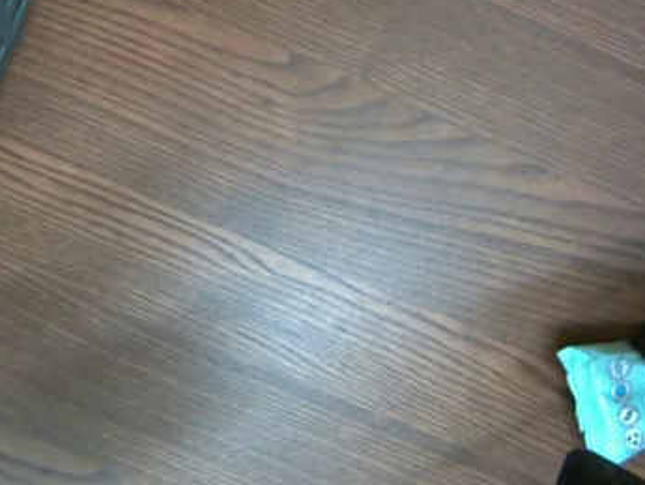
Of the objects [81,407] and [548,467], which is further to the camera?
[548,467]

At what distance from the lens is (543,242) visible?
42.5cm

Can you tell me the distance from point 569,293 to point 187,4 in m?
0.309

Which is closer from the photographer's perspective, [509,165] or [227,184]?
[227,184]

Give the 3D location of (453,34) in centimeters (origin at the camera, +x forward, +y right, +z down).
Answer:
(42.2, 8.3, -13.6)

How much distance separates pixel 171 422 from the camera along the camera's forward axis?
35.4 centimetres

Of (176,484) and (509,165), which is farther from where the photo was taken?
(509,165)

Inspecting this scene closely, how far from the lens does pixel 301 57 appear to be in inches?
15.56

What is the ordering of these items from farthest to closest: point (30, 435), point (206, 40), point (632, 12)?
point (632, 12)
point (206, 40)
point (30, 435)

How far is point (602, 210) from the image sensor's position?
438 millimetres

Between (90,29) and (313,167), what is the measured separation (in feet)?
0.534

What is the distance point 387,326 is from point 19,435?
23.4 cm

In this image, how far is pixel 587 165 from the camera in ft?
1.437

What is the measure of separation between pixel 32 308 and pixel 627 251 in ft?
1.268

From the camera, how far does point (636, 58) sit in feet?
1.488

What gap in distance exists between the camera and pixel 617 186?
1.450 feet

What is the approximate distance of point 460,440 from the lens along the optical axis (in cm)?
39.9

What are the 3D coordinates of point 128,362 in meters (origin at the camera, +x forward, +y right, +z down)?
(0.351, -0.117, 0.072)

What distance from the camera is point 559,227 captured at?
0.429 metres

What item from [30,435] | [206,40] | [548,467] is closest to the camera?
[30,435]

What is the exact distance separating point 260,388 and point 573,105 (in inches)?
11.02

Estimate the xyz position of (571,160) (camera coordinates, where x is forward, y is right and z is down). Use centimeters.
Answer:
(43.5, 16.2, -5.4)

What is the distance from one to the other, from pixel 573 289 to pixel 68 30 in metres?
0.363
